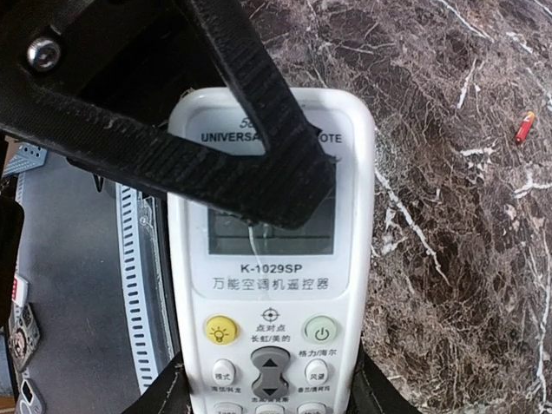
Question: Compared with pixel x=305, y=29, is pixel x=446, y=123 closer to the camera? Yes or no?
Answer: yes

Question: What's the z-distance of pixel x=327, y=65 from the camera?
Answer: 13.1 inches

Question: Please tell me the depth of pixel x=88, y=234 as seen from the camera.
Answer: 15.1 inches

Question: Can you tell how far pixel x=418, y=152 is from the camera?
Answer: 10.9 inches

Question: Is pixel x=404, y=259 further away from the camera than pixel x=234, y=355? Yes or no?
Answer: yes

